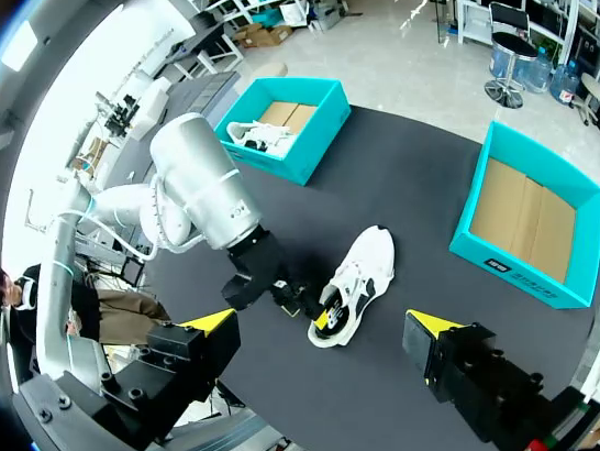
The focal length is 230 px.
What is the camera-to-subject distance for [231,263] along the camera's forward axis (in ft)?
2.248

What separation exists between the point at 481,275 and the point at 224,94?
1.490 m

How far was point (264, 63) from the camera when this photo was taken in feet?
8.334

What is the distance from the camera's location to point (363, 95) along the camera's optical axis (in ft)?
5.516

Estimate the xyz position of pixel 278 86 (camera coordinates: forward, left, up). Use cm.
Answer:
(73.1, 8.9, 50.4)

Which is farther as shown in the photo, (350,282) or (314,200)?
(314,200)

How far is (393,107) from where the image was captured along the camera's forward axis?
1.526m

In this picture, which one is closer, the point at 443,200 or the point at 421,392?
the point at 421,392

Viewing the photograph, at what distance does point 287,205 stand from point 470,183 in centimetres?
50.6

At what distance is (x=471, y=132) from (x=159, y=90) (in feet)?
8.141

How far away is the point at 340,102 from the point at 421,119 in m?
1.186

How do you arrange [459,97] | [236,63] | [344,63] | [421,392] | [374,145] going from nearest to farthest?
[421,392]
[374,145]
[459,97]
[344,63]
[236,63]

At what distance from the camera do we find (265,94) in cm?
80.0

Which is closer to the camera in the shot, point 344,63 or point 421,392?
point 421,392

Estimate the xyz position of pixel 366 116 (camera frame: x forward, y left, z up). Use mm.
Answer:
(646, -201, 345)

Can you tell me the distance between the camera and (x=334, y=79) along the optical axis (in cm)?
56.3

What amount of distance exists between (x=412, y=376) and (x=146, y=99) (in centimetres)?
244.3

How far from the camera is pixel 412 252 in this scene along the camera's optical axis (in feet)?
1.571

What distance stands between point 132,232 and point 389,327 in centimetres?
135.9

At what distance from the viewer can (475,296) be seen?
385 mm

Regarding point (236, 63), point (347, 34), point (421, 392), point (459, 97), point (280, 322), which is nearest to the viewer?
point (421, 392)

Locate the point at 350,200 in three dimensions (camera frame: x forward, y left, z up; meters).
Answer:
(0.584, -0.128, 0.064)

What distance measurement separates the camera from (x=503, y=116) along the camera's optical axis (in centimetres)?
111.1
